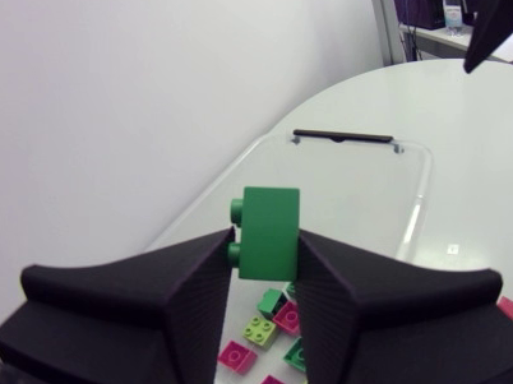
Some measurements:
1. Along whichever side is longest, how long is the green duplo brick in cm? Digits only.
3.1
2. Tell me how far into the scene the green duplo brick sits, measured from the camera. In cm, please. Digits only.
9.1
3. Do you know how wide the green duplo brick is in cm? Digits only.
1.9
